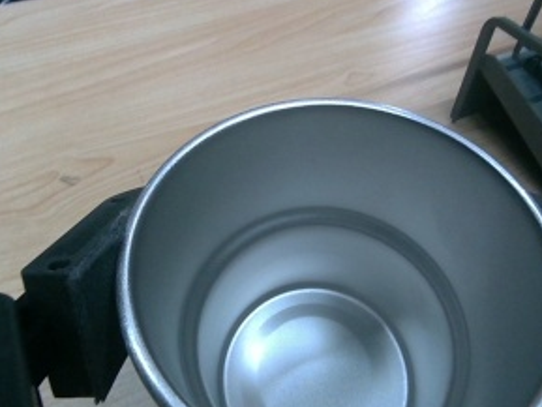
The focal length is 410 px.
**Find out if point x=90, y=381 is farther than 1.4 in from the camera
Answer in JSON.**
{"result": true}

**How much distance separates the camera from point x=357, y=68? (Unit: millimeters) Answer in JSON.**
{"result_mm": 248}

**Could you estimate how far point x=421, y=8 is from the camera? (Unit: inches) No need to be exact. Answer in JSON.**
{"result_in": 12}

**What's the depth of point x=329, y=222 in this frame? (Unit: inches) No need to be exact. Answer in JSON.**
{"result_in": 4}

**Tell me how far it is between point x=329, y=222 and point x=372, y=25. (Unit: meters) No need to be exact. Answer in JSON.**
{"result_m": 0.23}

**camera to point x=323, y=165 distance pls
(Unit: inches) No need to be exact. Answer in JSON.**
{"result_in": 4}

